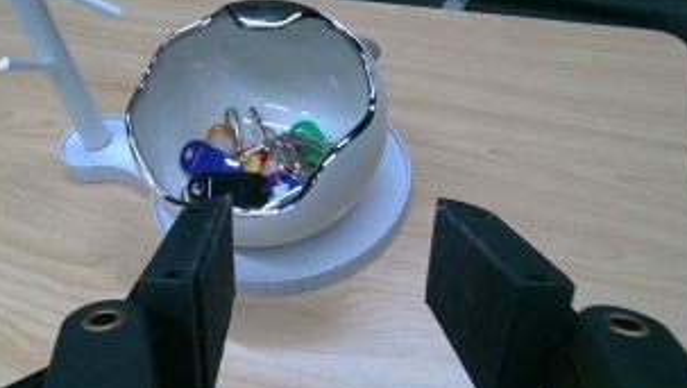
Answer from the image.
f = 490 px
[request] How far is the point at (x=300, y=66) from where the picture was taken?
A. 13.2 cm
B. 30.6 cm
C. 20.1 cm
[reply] B.
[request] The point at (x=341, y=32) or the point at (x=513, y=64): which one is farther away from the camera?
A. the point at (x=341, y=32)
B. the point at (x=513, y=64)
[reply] B.
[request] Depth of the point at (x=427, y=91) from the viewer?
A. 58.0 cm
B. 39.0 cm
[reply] B.
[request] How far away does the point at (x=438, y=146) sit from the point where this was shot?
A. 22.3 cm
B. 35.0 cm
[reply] B.
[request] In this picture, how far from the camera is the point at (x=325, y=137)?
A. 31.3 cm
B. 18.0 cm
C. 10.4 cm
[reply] A.
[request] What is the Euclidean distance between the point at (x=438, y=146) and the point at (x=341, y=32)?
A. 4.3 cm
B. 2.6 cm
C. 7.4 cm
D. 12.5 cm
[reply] D.
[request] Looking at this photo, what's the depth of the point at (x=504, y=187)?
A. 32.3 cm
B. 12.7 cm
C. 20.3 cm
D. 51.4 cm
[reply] A.
